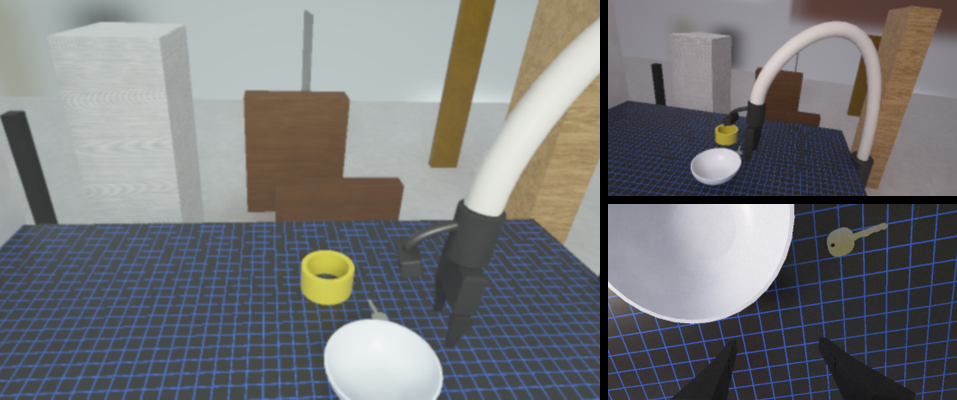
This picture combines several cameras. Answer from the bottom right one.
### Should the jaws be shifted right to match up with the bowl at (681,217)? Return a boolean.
False

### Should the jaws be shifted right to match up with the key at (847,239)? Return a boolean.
True

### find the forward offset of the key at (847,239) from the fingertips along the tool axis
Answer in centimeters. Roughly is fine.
6

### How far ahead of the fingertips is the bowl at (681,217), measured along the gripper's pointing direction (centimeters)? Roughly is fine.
6

